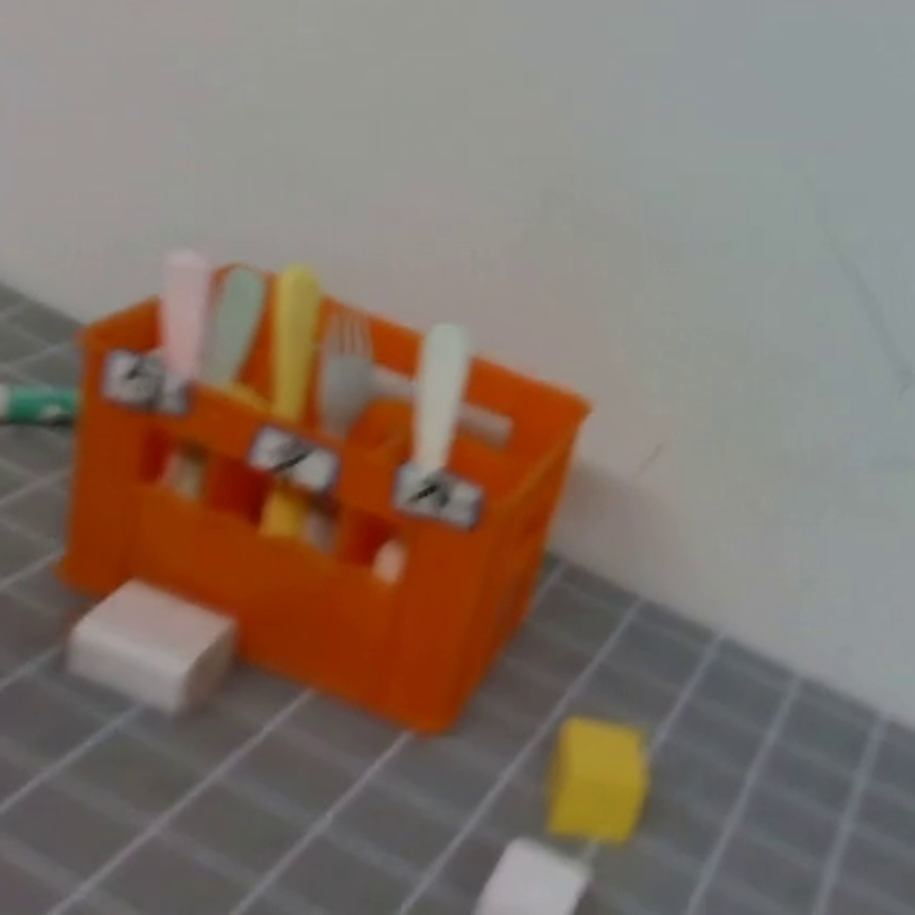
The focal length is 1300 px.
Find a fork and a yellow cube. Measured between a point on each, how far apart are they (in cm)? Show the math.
Fork: pixel (348, 352), depth ≈ 57.7 cm
Yellow cube: pixel (596, 780), depth ≈ 54.0 cm
Gap in the image plane ≈ 21.0 cm
Depth gap = 57.7 - 54.0 = 3.7 cm
Total distance = sqrt(gap in the image plane^2 + depth gap^2) = sqrt(21.0^2 + 3.7^2) = 21.3 cm
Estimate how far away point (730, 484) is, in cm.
69.3
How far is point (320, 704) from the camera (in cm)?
57.5
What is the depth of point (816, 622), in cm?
70.2
